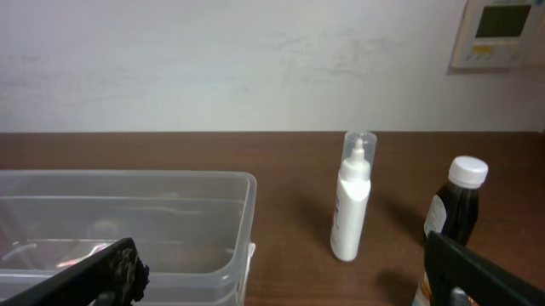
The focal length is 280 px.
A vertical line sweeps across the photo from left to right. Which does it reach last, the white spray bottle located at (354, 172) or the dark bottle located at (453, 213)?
the dark bottle
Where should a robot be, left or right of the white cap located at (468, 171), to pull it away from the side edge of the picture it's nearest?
left
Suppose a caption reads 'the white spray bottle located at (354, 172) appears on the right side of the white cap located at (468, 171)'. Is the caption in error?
yes
